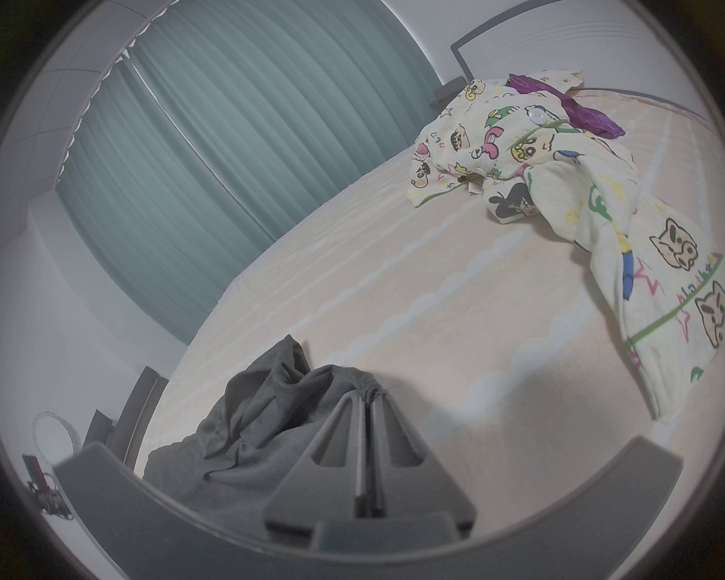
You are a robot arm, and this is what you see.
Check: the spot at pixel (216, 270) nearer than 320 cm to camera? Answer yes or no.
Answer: yes
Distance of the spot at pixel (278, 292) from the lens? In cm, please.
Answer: 35.8 cm
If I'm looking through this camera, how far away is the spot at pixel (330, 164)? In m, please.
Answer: 1.173 m
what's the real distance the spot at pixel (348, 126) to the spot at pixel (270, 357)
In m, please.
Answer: 1.460 m
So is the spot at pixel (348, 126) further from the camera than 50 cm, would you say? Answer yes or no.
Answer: yes
